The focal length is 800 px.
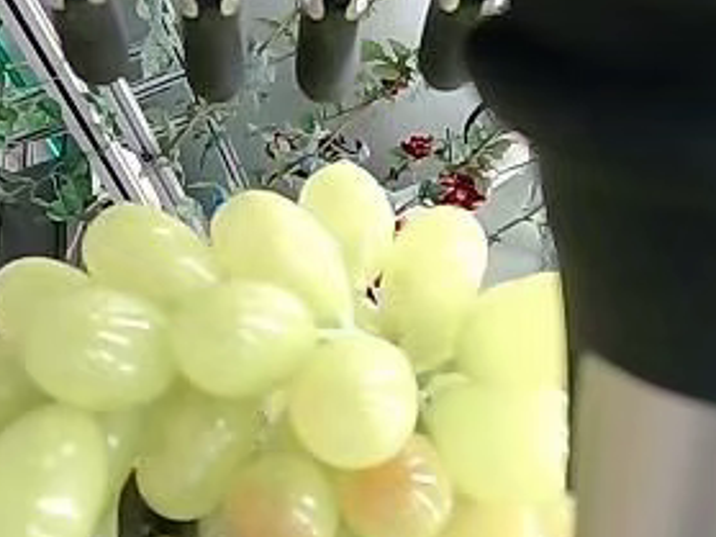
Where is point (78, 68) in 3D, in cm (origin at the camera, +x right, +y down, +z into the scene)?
(-5.5, -3.9, 15.6)

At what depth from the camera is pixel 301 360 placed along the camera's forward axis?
14.5 centimetres

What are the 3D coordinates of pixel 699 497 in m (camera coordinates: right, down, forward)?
(0.029, 0.019, 0.069)

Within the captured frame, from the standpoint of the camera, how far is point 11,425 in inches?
5.30

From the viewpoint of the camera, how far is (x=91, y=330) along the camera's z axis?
0.450ft

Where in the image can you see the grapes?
(250, 417)

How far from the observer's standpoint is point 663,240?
0.062 m

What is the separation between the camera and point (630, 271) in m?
0.065

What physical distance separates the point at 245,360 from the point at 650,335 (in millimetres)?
88

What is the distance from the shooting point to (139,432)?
146mm

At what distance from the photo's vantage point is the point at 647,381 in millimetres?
68

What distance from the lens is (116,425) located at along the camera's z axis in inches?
5.59

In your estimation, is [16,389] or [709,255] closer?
[709,255]

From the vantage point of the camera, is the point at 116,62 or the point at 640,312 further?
the point at 116,62

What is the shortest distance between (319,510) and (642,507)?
0.081 m

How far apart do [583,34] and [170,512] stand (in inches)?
4.79

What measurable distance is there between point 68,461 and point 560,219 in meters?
0.096
